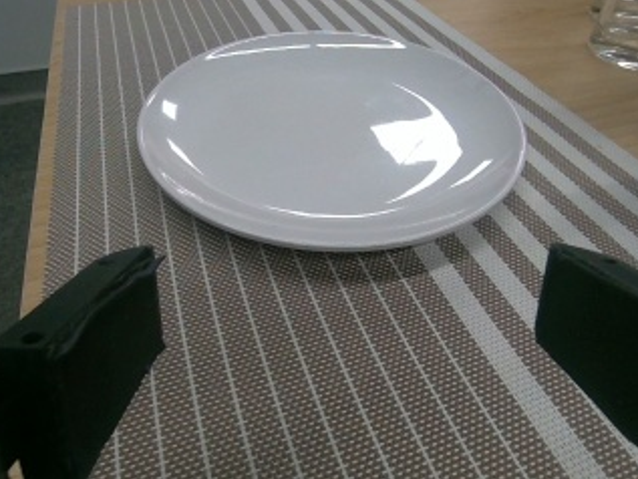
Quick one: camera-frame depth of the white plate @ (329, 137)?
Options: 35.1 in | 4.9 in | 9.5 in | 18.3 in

9.5 in

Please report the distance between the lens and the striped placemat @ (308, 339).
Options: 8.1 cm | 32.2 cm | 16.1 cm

16.1 cm

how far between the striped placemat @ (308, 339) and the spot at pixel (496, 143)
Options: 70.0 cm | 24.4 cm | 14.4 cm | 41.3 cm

14.4 cm

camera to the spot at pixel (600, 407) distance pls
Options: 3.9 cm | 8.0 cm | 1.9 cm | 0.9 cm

8.0 cm

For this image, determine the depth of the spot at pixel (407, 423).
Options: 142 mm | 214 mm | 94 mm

142 mm

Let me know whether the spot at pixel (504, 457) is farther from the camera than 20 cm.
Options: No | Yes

No

